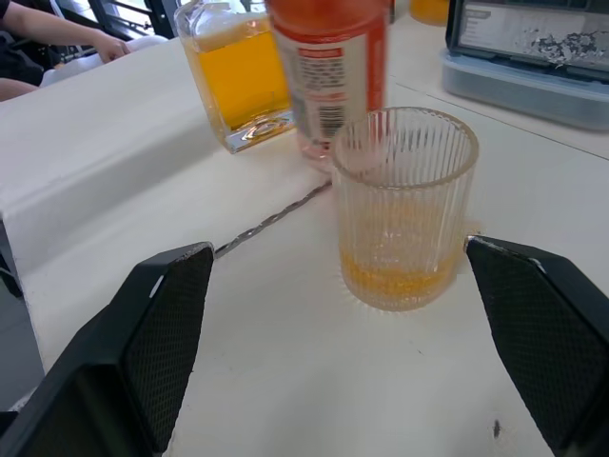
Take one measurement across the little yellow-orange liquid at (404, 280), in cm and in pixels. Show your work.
Real span: about 6.0 cm
Opposite edges: (344, 278), (447, 283)
Span in pixels = sqrt((447 - 344)^2 + (283 - 278)^2) = 103 px
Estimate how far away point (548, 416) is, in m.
0.071
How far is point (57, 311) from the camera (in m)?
0.246
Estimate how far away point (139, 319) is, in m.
0.063
